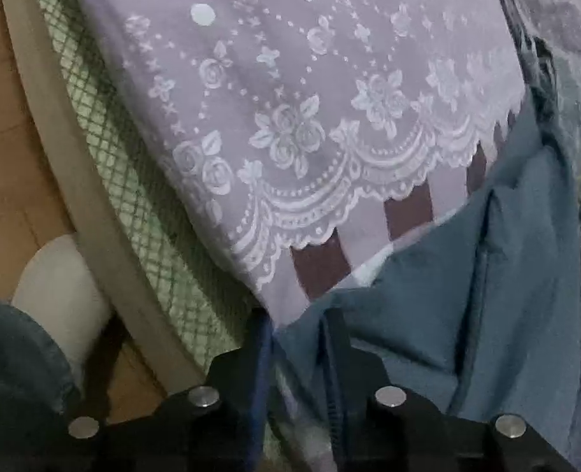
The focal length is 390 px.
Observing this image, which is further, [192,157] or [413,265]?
[413,265]

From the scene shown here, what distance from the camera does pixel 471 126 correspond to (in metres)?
0.171

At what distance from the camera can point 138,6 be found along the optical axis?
0.108 metres

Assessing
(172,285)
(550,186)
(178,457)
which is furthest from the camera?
(550,186)

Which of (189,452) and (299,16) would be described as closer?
(189,452)

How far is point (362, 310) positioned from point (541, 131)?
246 mm

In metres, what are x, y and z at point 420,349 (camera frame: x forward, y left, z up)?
(0.158, -0.056, -0.049)

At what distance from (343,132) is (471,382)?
5.46 inches

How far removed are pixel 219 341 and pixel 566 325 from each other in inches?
9.58

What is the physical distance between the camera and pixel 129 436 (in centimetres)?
6.6

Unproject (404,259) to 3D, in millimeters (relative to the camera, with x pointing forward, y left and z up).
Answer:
(156, -47, -10)

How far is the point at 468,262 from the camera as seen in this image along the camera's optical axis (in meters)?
0.172

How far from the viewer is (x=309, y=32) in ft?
0.416

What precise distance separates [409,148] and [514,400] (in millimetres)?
166

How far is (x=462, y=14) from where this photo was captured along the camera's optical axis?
0.175 m

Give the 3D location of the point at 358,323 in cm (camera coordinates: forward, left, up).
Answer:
(14.3, -2.5, -3.3)

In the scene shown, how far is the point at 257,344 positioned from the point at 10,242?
450 mm

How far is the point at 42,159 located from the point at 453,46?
48.0 centimetres

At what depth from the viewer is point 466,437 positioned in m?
0.068

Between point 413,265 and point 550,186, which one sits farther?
point 550,186

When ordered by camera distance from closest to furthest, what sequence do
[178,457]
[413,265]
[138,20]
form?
1. [178,457]
2. [138,20]
3. [413,265]

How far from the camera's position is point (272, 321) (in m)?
0.120

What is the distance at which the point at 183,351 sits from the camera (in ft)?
0.486
